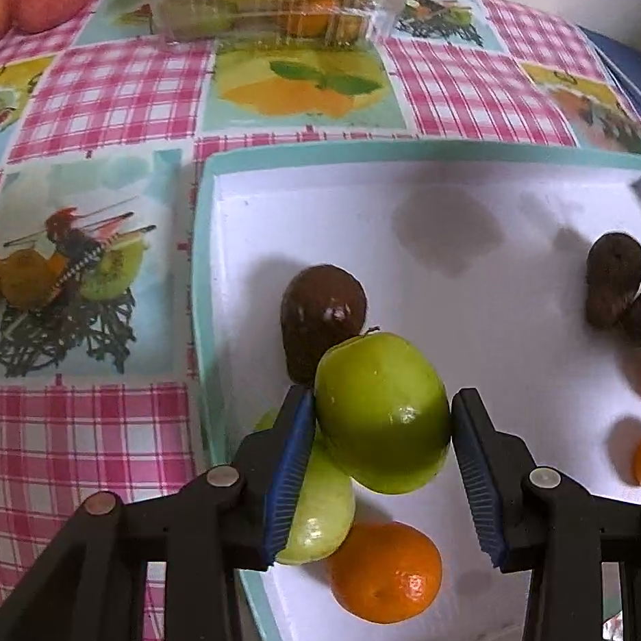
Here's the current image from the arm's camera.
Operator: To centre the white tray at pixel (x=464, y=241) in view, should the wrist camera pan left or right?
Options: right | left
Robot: right
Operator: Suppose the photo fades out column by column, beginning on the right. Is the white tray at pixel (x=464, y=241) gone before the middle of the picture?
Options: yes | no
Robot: yes
